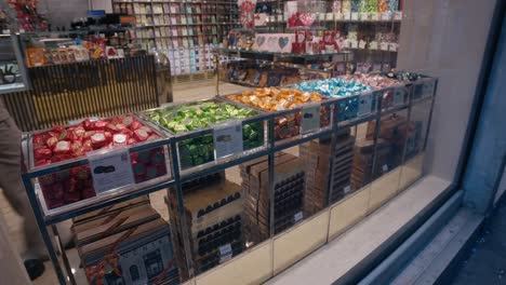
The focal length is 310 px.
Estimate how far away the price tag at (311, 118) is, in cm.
164.7
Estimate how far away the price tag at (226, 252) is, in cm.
160.9
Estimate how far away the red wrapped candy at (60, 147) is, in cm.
113.3
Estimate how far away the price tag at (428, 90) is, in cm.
238.9
